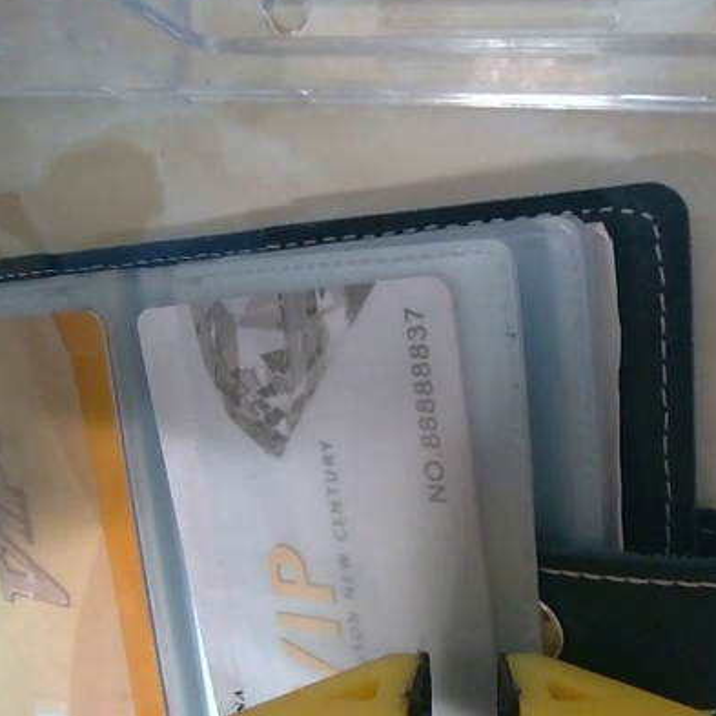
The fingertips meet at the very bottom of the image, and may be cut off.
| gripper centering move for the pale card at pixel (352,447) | left 15mm, then up 28mm |
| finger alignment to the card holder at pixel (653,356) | right 22mm, then up 42mm |
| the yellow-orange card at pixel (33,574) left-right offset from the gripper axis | left 76mm |
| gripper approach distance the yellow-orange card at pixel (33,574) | 33mm |
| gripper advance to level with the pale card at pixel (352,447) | 15mm |
